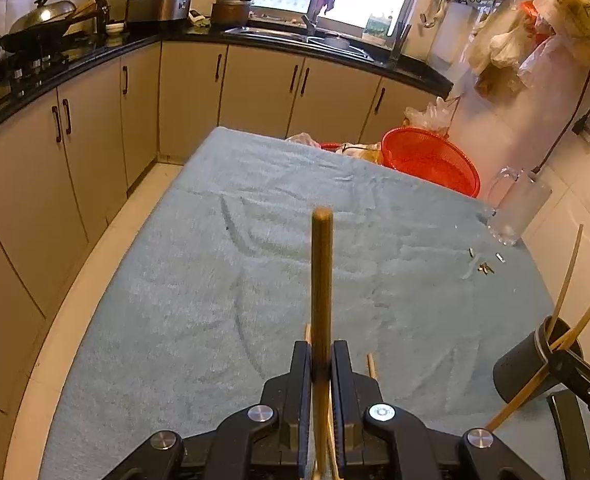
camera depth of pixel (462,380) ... 0.304 metres
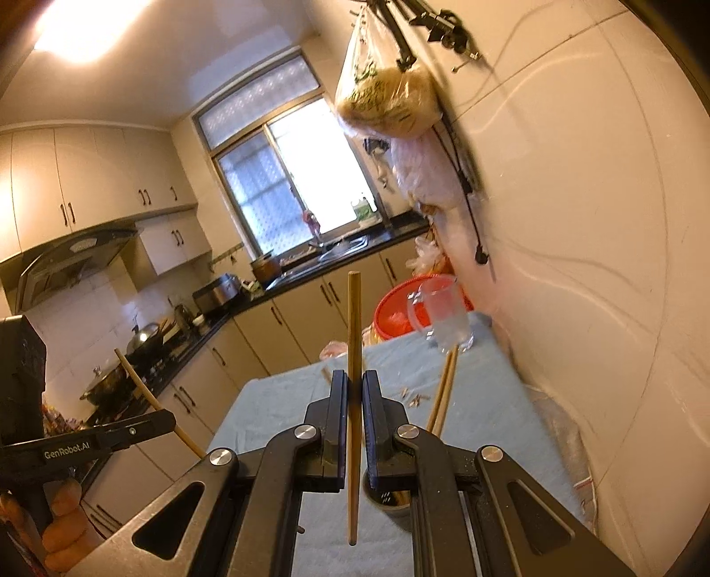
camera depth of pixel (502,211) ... 0.465 metres
